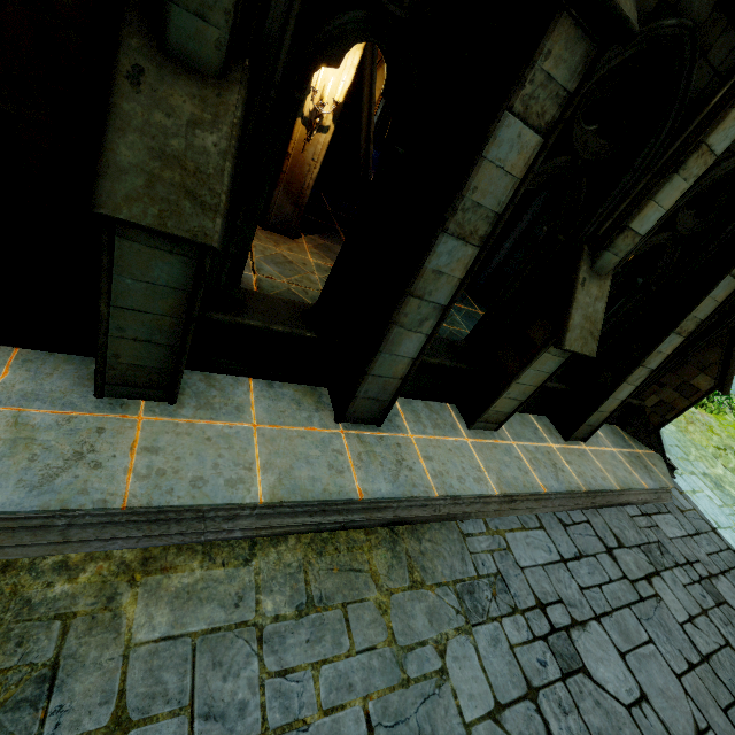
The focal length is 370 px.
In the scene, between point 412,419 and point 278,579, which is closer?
point 278,579

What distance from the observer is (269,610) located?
10.5 ft

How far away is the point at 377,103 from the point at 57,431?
16.8 meters

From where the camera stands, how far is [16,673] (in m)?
2.33

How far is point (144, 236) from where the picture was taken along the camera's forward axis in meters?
2.71

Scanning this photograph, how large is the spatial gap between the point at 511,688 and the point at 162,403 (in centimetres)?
455

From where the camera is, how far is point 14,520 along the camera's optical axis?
2.71 m

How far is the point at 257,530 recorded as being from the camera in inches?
142

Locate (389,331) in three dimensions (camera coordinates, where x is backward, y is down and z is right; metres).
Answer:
(-4.16, -0.41, 0.25)

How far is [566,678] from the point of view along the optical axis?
3994mm

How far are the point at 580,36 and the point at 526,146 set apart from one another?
0.80 m

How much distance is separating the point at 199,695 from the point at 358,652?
1.31m

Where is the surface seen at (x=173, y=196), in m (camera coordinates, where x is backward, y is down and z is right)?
(-2.50, -1.16, -1.32)

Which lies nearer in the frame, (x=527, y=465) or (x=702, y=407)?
(x=527, y=465)

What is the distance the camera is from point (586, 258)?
4.79 meters

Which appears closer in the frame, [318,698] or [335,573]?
[318,698]

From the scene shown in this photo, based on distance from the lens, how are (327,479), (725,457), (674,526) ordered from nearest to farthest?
(327,479) < (674,526) < (725,457)

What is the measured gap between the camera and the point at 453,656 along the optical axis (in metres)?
3.61

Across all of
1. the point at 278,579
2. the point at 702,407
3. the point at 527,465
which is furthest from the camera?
the point at 702,407

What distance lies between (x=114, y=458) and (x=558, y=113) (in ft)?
16.3

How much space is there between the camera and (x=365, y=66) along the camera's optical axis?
11.9 m

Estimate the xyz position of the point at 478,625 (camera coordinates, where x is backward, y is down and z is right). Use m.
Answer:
(-3.97, 2.78, 1.20)

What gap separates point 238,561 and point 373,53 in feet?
49.4
